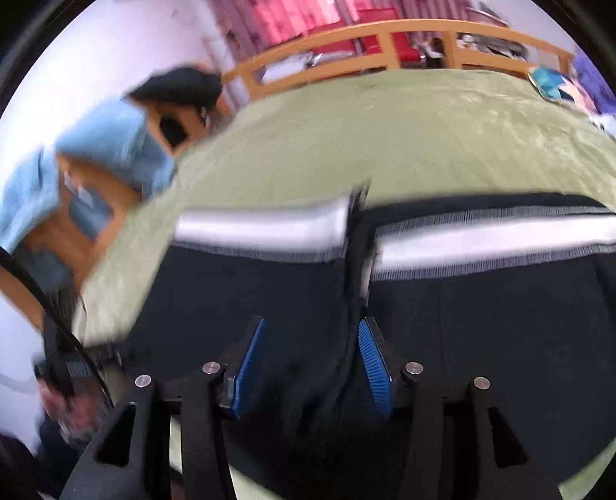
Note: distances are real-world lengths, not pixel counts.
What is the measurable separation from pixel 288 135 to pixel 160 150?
0.500 meters

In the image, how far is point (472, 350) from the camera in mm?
125

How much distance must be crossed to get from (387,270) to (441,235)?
5.4 cm

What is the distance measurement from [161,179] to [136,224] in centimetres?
17.7

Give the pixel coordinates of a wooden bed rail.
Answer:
(385,34)

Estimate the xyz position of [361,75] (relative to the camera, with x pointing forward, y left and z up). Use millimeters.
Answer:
(724, -200, 755)

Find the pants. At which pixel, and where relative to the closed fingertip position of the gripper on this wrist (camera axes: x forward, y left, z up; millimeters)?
(481,327), offset (2, -117, -9)

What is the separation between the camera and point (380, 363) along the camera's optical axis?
83 millimetres

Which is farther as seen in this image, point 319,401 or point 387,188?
point 387,188

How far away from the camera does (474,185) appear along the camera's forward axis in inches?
9.16

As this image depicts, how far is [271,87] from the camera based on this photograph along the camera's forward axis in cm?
86.8

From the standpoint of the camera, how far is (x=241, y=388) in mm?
70

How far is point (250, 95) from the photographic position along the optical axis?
0.909m

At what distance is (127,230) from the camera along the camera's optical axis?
557 millimetres

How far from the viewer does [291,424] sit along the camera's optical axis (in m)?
0.136

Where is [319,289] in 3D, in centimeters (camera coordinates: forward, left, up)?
(20.1, -0.6, -2.3)

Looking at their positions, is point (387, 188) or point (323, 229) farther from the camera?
point (387, 188)

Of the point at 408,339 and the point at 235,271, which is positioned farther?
the point at 235,271

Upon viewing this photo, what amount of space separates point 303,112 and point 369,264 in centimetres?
62.5
